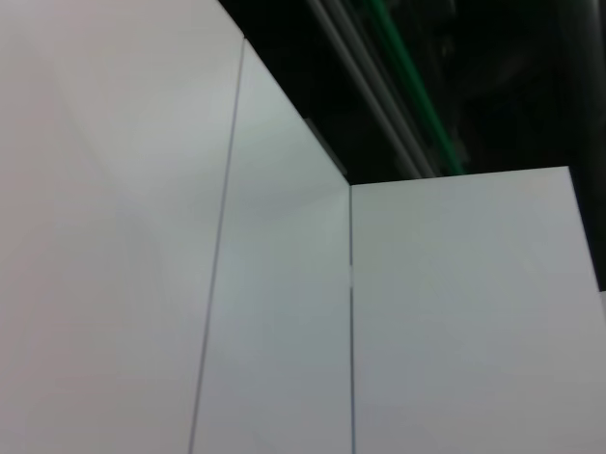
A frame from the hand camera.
<question>What is the true 3D distance from the point at column 397, row 65 to the point at column 529, row 223?</question>
<answer>Roughly 185.1 centimeters.</answer>
<question>Give me the range from the camera to the point at column 250, row 420.</question>
<answer>Roughly 68.3 centimeters from the viewpoint.</answer>
<question>The point at column 148, row 307 or the point at column 397, row 65, farther from camera?</question>
<answer>The point at column 397, row 65 is further.</answer>
<question>Say the depth of the point at column 75, row 245.</question>
<answer>48.4 centimeters from the camera.</answer>
